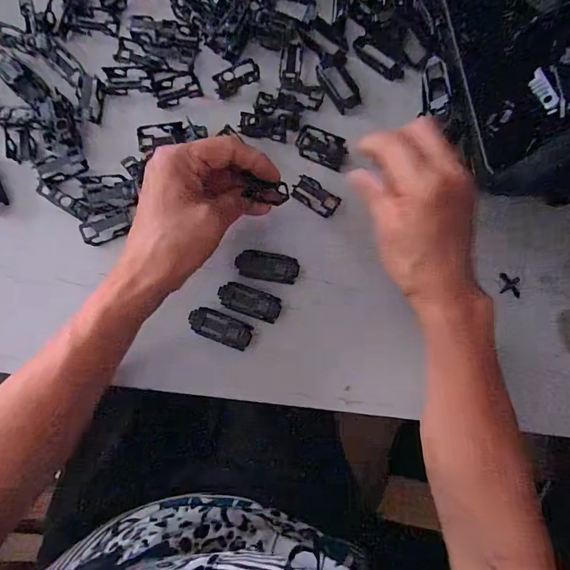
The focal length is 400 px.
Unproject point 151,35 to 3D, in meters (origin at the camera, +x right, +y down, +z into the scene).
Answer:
(-0.115, -0.216, 0.347)

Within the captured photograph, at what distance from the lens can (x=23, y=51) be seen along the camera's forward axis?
0.339 m

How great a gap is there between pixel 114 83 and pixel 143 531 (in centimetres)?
39.4

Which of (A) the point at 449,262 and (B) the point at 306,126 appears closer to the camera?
(A) the point at 449,262

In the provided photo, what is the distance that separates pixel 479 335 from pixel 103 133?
1.100ft

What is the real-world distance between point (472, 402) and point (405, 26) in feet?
1.046

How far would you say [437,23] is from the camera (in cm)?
34.4

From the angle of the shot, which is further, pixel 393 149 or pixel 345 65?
pixel 345 65

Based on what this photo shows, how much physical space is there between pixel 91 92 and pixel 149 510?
379 millimetres

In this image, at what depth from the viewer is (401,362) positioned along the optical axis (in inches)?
12.69

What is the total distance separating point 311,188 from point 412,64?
147 mm

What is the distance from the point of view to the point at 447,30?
341mm

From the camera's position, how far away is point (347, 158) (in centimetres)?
33.8

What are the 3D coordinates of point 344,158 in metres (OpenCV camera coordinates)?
(0.050, -0.107, 0.338)

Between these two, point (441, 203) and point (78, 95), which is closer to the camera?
point (441, 203)

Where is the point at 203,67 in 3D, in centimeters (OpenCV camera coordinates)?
(-7.0, -18.7, 34.6)

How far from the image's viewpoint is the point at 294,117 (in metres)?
0.343

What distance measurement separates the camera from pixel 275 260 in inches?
12.76

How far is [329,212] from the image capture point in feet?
1.091

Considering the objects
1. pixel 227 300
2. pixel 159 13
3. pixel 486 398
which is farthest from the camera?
pixel 159 13

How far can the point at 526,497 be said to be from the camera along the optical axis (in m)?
0.267

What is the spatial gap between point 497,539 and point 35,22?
543mm

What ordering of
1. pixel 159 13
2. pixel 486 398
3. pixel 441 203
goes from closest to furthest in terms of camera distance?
pixel 441 203
pixel 486 398
pixel 159 13
